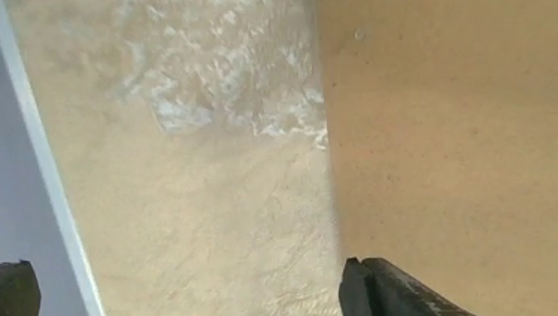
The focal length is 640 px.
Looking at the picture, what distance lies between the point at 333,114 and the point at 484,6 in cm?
5.6

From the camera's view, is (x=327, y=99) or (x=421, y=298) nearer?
(x=421, y=298)

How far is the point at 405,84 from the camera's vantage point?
0.206m

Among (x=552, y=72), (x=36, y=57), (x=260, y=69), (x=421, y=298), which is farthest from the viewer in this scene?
(x=36, y=57)

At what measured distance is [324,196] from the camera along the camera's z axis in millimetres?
225

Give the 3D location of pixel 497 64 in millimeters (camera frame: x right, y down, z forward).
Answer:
(65, -28, 197)

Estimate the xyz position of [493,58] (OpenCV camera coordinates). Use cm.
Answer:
(6.3, -2.9, 19.7)

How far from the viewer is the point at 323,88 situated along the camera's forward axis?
0.698 feet

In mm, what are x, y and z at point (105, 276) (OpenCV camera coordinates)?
(-73, 50, 262)

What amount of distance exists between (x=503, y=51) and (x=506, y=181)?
0.041 meters

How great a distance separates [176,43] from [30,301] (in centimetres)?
11.2

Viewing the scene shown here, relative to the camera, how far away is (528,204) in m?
0.208

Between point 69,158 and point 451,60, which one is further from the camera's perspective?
point 69,158

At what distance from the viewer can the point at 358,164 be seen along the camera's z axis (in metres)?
0.218

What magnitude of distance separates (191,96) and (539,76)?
0.367ft

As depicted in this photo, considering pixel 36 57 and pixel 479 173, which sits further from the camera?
pixel 36 57

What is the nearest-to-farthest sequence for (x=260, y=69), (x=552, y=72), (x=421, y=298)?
(x=421, y=298) < (x=552, y=72) < (x=260, y=69)

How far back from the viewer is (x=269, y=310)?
24.6 cm

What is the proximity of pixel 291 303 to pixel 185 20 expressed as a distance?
11.1cm

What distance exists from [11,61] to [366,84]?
139mm

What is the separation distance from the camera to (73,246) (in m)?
0.266

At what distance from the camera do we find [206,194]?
0.778 ft

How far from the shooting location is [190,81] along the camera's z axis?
0.225 m
